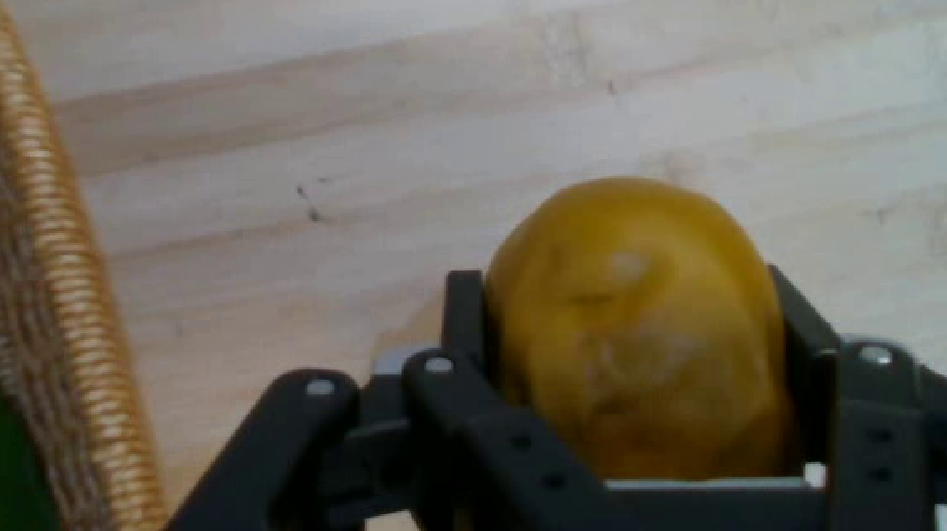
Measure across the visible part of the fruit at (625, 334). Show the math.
True size ≈ 4.4 cm
Edges: (496, 350), (782, 316)
Size in pixels = sqrt((782 - 496)^2 + (350 - 316)^2) = 288 px
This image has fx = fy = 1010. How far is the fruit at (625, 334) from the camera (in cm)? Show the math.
Distance from the camera = focal length * true size / size in pixels = 1010 * 4.4 / 288 = 15.4 cm
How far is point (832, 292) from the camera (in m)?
0.285
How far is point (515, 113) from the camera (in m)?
0.301
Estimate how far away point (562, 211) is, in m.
0.165
